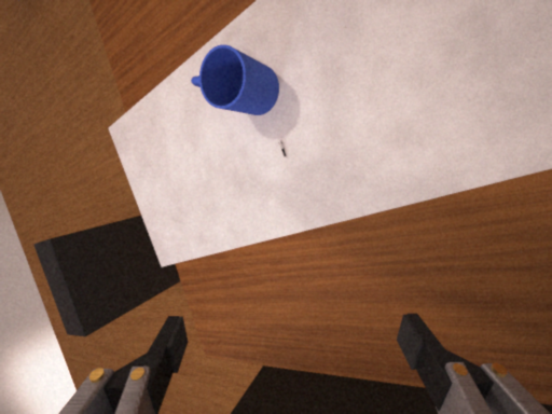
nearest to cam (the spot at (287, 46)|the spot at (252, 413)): the spot at (287, 46)
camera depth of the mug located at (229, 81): 34.3 cm
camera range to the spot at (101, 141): 211.2 cm
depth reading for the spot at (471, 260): 28.2 cm
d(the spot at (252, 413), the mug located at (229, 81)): 65.7 cm
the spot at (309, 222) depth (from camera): 36.3 cm
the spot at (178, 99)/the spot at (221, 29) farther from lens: the spot at (178, 99)
